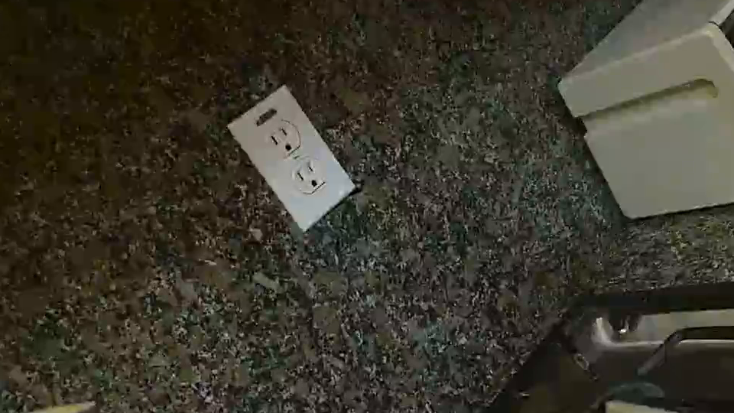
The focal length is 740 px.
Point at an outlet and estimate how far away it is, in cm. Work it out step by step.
Location: (285, 145)
Opposite edges: (255, 105), (329, 209)
Apparent size = sqrt((329 - 255)^2 + (209 - 105)^2) = 128 px
Real size ≈ 11.1 cm
Distance from the camera = focal length * real size / apparent size = 740 * 11.1 / 128 = 64.2 cm
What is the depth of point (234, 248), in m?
0.611
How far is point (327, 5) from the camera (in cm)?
68.7
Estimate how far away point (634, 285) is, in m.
0.728
